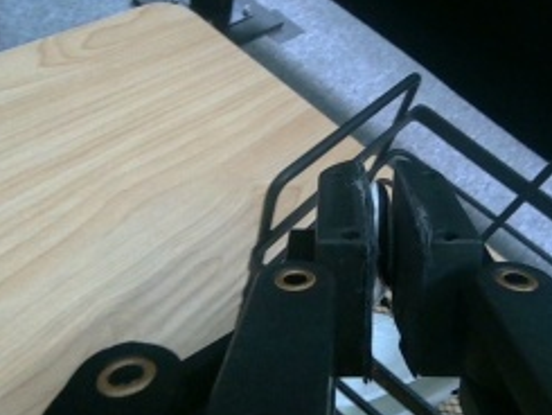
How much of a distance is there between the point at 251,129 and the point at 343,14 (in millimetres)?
1372

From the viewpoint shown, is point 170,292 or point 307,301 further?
point 170,292

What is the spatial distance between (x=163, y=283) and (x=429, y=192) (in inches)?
7.04

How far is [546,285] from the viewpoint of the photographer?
0.07 meters

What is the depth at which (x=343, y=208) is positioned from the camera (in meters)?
0.09

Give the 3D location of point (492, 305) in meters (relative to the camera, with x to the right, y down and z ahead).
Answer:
(0.030, 0.014, 0.066)

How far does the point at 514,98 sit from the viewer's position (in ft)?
3.36

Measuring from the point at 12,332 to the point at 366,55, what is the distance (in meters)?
1.37

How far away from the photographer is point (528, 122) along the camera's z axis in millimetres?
1034

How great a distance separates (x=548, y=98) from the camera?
0.97 metres

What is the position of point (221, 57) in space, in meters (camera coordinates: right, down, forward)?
(-0.038, -0.107, 0.350)

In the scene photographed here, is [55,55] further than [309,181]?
Yes

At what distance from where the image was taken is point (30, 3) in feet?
4.22

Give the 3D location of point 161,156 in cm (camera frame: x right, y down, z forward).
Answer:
(-6.5, -2.9, 28.9)

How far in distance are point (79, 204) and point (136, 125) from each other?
6.2 centimetres

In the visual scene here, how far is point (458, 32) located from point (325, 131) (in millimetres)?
876

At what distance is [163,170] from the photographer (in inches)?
11.17

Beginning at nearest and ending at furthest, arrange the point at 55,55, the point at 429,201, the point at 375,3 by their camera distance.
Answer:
the point at 429,201, the point at 55,55, the point at 375,3

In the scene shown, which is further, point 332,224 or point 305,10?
point 305,10

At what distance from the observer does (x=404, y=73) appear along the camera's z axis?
1410mm

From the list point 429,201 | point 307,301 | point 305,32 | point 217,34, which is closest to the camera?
point 307,301

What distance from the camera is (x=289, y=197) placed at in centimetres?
28.8

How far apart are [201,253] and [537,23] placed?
94.3 cm
